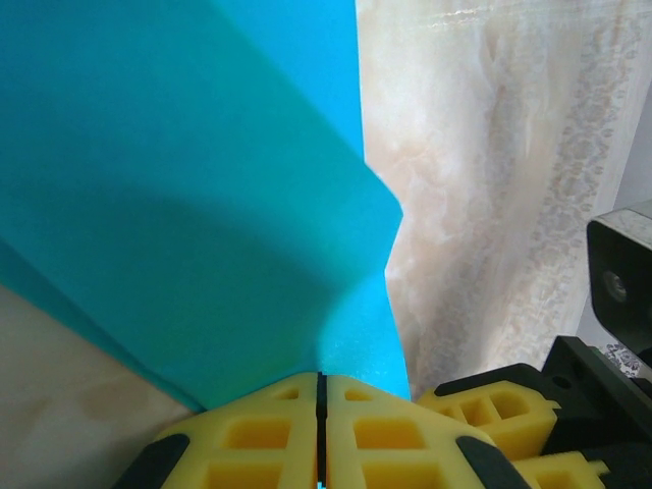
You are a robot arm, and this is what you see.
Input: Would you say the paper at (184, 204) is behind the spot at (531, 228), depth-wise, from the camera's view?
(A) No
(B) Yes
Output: A
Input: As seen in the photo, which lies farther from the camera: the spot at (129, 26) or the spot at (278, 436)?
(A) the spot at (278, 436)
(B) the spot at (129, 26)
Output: A
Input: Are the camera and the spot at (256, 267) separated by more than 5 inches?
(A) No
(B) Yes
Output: A
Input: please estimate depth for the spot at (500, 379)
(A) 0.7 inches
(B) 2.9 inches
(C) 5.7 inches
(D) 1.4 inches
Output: C
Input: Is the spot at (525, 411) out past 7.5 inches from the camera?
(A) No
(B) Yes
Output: A
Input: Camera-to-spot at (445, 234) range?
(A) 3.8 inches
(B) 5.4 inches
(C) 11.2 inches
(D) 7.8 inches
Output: B
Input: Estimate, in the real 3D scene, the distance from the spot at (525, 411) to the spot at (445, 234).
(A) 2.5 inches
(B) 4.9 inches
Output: A
